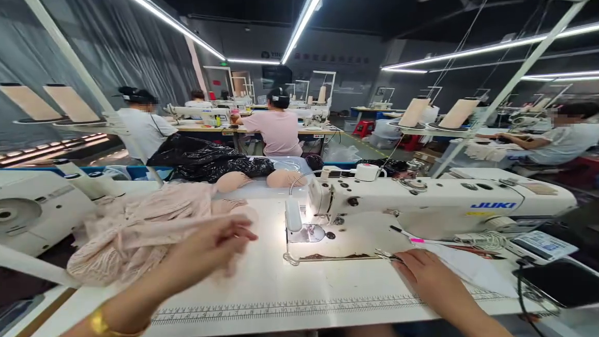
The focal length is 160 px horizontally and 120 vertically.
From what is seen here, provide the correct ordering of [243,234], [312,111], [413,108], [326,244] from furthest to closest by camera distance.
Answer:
1. [312,111]
2. [413,108]
3. [326,244]
4. [243,234]

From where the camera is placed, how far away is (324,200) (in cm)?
29.1

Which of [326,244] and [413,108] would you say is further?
[413,108]

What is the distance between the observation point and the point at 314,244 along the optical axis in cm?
38.9

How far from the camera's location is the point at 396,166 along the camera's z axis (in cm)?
62.9

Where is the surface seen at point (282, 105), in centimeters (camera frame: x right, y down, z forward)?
(-13.1, -61.0, 119.4)

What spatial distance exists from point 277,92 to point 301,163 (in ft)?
2.577

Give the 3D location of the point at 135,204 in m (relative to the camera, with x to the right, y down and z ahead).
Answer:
(-0.455, 0.131, 0.412)

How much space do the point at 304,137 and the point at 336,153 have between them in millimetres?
407

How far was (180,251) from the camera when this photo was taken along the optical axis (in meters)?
0.191

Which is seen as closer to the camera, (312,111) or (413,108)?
(413,108)

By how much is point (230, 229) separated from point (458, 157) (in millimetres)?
2737

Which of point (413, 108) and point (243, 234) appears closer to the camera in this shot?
point (243, 234)

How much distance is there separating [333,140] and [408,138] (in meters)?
2.115

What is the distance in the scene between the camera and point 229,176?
54.5 cm

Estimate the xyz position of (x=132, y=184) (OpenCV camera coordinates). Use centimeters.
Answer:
(-56.0, 7.1, 50.3)

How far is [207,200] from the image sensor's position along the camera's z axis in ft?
1.423

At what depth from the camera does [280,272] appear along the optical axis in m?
0.315

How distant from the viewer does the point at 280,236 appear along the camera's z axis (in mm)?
399

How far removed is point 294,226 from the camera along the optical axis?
0.913 feet

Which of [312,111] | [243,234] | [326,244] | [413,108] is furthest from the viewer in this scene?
[312,111]

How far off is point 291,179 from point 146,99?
134.8 centimetres

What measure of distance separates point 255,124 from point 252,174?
80.0 centimetres
